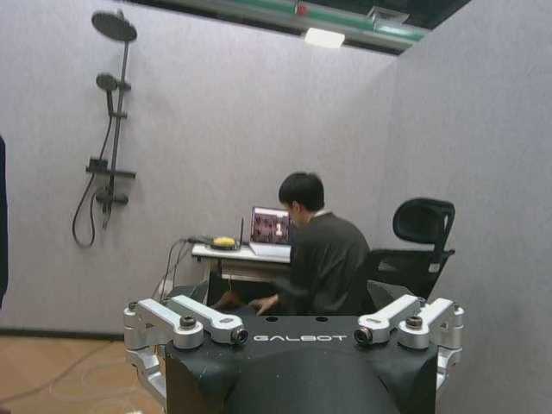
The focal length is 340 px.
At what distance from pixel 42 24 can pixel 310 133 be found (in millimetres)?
1799

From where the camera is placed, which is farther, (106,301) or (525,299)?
(106,301)

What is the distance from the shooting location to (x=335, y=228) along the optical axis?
4.660 ft

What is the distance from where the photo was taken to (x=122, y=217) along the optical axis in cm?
219.2

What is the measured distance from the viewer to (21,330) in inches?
83.93

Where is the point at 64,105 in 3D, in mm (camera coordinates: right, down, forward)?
(-1309, -651, 2101)

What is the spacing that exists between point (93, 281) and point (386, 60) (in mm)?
2488

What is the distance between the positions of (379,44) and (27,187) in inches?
146.49

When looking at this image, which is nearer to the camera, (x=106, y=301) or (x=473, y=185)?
(x=473, y=185)

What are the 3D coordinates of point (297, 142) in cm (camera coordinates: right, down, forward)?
(16.6, -45.9, 233.4)

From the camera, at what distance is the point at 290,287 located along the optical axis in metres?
1.406

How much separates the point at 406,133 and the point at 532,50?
87.5 centimetres

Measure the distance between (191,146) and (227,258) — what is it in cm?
86.9

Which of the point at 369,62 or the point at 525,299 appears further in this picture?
the point at 369,62

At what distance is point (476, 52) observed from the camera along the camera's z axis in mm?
1619

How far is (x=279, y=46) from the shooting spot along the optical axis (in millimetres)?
2277

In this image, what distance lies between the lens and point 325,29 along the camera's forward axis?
392.9 centimetres

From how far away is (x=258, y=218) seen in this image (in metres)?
2.126

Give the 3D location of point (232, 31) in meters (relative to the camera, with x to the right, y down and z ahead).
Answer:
(-0.265, -1.162, 2.194)

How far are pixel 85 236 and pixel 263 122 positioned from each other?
54.37 inches

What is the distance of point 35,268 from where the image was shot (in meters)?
2.131
